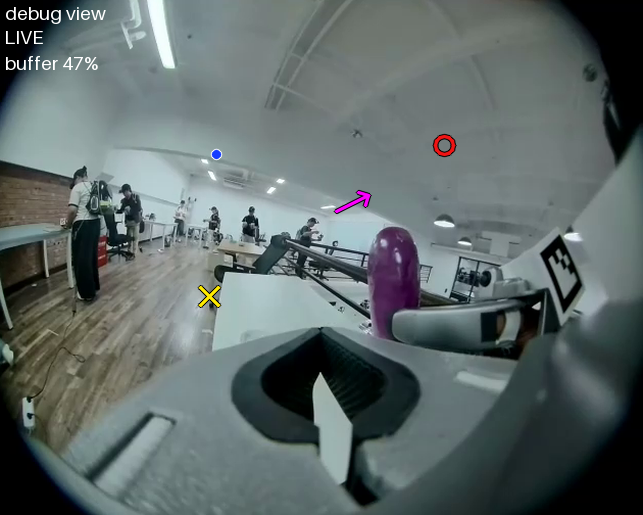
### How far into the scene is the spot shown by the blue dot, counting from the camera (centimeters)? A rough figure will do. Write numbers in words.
two hundred five centimetres

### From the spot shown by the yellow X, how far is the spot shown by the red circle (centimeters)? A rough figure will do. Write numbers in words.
four hundred ninety-eight centimetres

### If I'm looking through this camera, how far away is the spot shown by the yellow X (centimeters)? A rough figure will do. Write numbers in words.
two hundred centimetres

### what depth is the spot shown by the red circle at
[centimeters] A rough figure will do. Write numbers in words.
two hundred fourteen centimetres

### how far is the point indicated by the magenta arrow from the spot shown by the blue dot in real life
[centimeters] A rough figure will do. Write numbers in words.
three hundred sixty-four centimetres

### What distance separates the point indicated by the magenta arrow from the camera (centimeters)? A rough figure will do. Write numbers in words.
three hundred ninety-five centimetres

